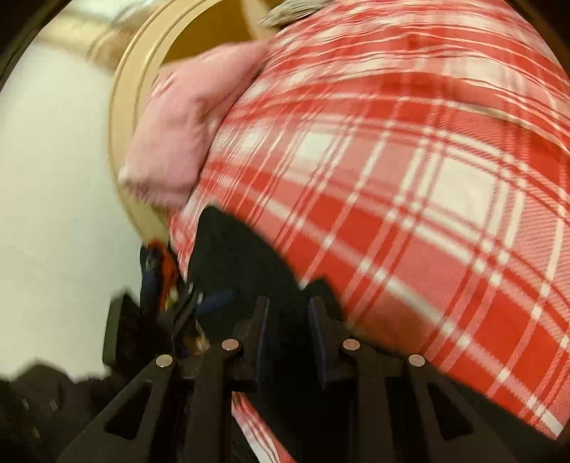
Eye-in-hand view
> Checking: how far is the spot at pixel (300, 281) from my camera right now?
18.7 cm
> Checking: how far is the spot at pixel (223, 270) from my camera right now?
25.7 cm
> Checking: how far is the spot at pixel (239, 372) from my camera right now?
6.8 cm
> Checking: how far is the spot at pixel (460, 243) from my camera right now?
10.6 cm
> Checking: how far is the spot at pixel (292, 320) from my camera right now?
17.4 cm
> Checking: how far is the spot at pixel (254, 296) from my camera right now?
21.3 cm
